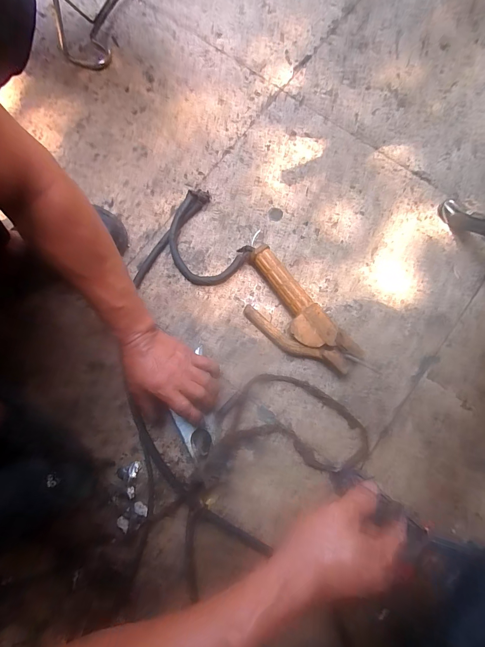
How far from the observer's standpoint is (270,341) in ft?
1.627

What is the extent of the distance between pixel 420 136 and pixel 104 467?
0.758 m

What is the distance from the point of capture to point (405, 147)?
1.803 feet

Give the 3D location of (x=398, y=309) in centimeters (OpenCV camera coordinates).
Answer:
(25.4, -2.3, 50.6)

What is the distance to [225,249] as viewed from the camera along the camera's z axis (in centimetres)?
52.5

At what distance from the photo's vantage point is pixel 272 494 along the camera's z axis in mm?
462

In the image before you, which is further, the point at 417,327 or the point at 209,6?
the point at 209,6

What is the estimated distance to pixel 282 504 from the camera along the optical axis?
0.457 meters

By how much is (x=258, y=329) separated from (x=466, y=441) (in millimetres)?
361

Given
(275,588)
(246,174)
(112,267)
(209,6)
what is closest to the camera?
(275,588)

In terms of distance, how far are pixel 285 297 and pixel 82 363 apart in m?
0.342

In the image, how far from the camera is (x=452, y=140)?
54.7cm

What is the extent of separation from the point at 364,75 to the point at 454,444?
2.159 ft

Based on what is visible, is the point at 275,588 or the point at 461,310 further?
the point at 461,310

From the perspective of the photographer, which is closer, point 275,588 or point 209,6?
point 275,588

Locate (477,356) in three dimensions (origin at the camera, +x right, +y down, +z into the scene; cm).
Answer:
(37.2, 5.3, 49.0)

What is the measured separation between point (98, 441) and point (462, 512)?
21.84 inches

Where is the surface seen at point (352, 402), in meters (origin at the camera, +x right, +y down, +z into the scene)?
(0.171, 0.124, 0.482)

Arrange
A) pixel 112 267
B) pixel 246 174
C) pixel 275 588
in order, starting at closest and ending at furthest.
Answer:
pixel 275 588 < pixel 112 267 < pixel 246 174

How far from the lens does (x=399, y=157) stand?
0.547 m

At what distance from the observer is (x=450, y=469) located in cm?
46.8

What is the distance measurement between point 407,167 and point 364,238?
0.156 m

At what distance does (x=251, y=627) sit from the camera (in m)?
0.215
